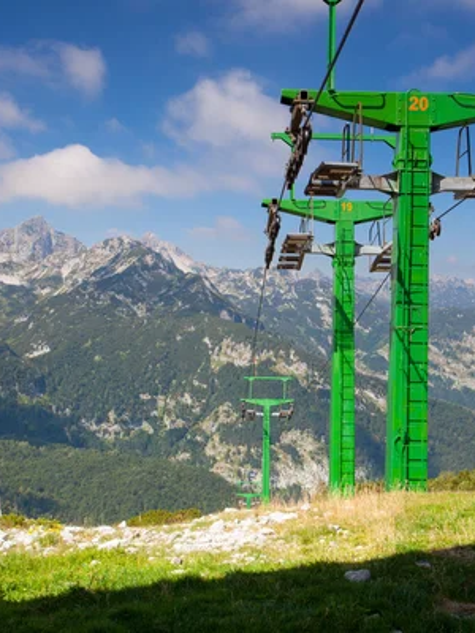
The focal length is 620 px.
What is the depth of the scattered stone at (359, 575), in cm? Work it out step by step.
Edges: (344, 576), (370, 576)
Real size ≈ 37.4 cm
Size in the image = 370 − 344 = 26 px
Distance from the camera = focal length × real size / size in the image = 620 × 37.4 / 26 = 891.8 cm
